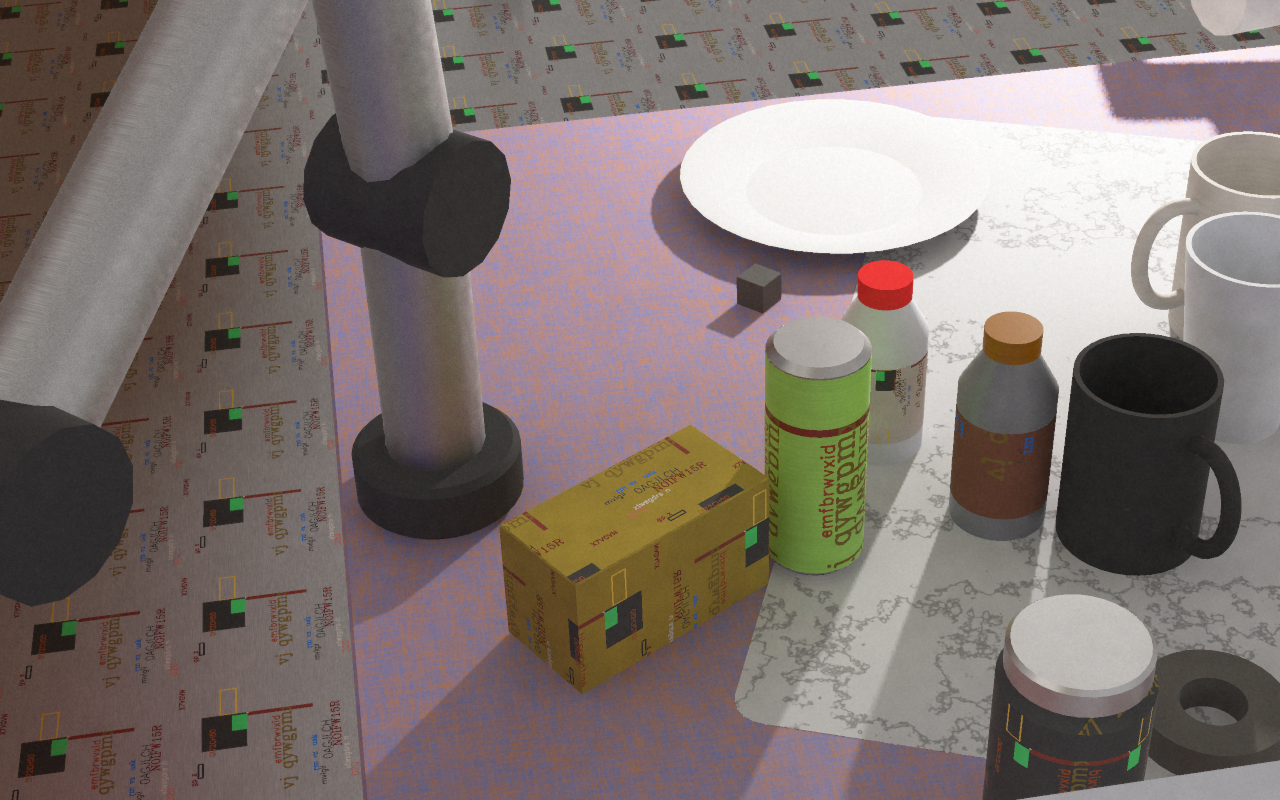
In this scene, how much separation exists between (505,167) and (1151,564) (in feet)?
1.289

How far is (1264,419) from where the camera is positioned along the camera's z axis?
114.9 centimetres

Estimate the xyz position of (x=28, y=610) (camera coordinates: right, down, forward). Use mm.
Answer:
(-744, 256, 2489)

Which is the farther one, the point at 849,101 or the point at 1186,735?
the point at 849,101

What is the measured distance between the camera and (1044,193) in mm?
1390

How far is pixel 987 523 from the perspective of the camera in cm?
109.1

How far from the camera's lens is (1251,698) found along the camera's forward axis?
0.969m

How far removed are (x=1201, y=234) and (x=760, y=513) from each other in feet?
1.013

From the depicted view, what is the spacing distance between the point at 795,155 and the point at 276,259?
1.820 m

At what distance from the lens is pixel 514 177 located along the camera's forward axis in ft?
4.689

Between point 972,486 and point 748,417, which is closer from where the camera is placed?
point 972,486

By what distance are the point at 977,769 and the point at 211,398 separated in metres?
2.027

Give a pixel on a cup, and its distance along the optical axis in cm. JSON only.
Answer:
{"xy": [1238, 317], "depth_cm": 110.2}

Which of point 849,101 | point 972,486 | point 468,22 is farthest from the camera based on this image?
point 468,22

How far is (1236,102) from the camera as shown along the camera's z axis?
1.486 meters

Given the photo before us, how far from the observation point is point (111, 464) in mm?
765

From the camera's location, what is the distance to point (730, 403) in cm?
120.5

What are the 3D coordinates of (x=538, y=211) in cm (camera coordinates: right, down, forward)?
(-6.9, -12.8, 139.1)
